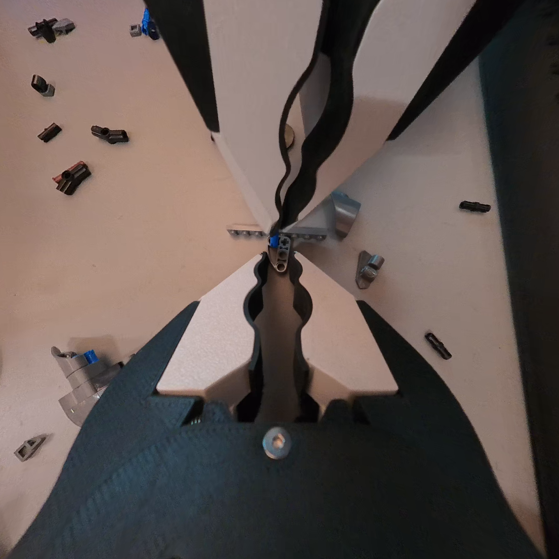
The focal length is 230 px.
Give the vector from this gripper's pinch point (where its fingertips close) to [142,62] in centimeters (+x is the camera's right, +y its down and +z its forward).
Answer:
(-10.9, -15.8, 3.5)

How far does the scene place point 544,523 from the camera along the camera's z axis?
0.123m

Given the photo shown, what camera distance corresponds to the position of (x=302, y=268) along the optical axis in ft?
0.378

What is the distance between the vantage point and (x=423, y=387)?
63 mm

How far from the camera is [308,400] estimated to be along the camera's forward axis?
0.456 ft

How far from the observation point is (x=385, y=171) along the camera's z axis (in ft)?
0.531

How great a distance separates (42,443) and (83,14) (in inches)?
12.91

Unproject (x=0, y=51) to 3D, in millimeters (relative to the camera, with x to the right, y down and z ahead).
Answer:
(-232, -189, 195)

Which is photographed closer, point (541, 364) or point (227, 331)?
point (227, 331)

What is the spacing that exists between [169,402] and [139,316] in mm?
112

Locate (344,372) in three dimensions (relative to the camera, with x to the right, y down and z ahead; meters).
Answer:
(0.019, 0.027, 0.067)

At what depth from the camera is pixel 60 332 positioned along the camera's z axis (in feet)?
0.503

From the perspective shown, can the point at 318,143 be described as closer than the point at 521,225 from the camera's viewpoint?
Yes

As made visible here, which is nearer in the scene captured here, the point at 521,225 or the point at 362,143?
the point at 362,143

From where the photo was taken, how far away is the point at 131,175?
6.71 inches

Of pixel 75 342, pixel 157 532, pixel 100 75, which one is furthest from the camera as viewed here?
pixel 100 75

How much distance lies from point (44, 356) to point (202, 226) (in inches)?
5.16

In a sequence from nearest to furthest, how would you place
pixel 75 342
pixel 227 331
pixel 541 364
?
pixel 227 331 < pixel 541 364 < pixel 75 342

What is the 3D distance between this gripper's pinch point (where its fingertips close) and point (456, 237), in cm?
11.5

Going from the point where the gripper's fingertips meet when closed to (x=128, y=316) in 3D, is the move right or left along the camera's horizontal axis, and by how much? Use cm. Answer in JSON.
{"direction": "left", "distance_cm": 9.9}

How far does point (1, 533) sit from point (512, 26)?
447 mm

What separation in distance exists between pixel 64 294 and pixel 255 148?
0.551 ft

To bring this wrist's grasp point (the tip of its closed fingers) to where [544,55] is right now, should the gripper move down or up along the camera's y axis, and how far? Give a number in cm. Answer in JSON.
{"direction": "up", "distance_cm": 12.6}

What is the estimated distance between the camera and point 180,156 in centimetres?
17.1

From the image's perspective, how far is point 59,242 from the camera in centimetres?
16.4

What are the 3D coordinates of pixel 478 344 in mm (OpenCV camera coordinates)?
(119, 39, 140)

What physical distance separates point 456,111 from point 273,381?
223 millimetres
